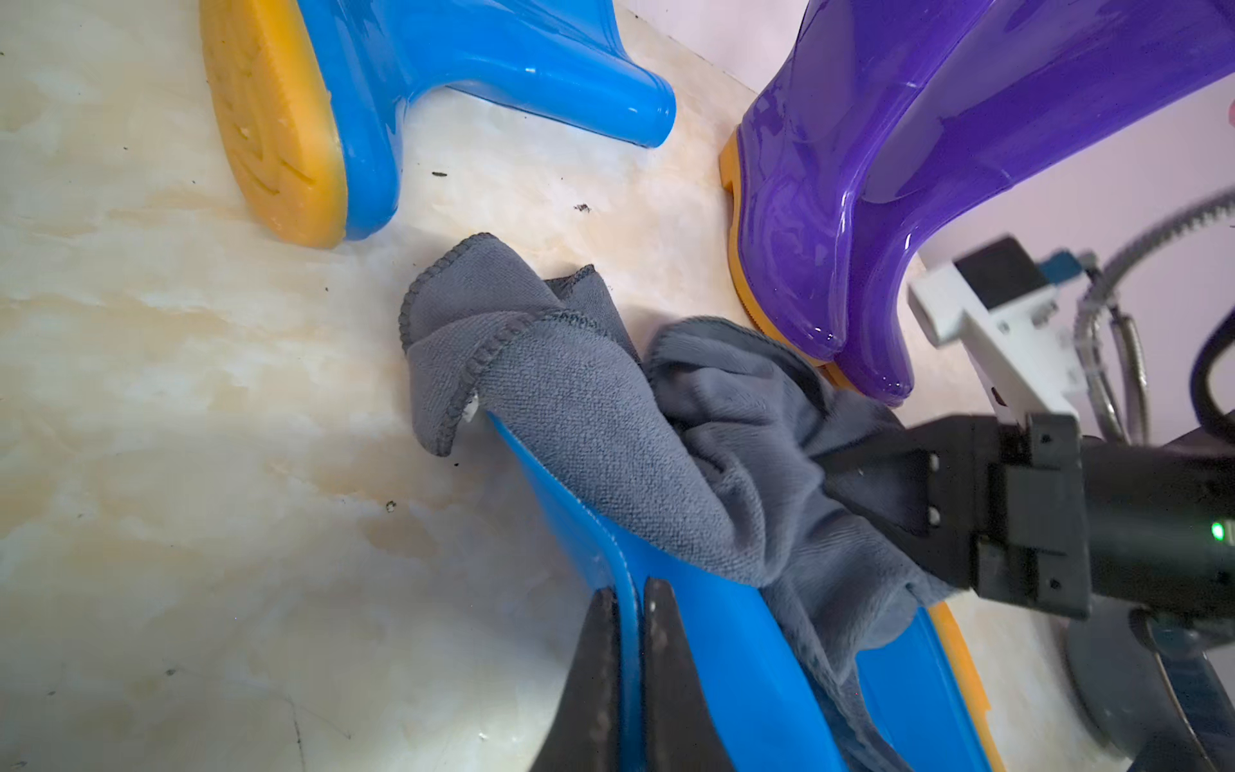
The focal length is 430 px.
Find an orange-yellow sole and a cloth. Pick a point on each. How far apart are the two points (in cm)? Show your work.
Orange-yellow sole: pixel (267, 87), depth ≈ 13.3 cm
Cloth: pixel (671, 457), depth ≈ 12.8 cm
Difference across the image ≈ 16.4 cm
Depth difference = 13.3 − 12.8 = 0.5 cm
Straight-line distance = √(difference across the image² + depth difference²) = √(16.4² + 0.5²) = 16.4 cm
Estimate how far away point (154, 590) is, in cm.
12.5
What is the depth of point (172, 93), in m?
0.183
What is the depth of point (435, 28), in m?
0.231
